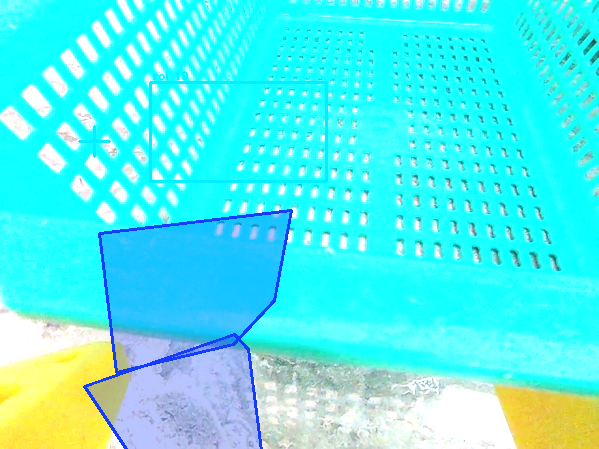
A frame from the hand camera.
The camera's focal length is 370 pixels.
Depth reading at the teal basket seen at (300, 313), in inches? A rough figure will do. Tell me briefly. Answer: The depth is 2in.
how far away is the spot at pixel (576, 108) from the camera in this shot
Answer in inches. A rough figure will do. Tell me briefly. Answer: About 8in from the camera.
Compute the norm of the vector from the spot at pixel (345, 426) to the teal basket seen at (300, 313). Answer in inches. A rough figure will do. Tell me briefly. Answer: Just about 4in.
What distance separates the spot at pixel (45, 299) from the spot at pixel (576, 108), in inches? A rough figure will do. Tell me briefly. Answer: Roughly 10in in a straight line.
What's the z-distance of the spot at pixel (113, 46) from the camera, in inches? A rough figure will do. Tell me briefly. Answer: About 5in.
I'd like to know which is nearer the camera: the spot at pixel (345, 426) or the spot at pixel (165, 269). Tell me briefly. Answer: The spot at pixel (165, 269).
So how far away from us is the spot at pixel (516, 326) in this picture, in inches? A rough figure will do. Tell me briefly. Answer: 2in, roughly.
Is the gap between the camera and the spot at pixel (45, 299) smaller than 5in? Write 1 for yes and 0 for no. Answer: 1
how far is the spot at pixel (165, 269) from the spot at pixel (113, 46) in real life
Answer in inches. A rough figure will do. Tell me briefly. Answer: About 4in, straight-line.
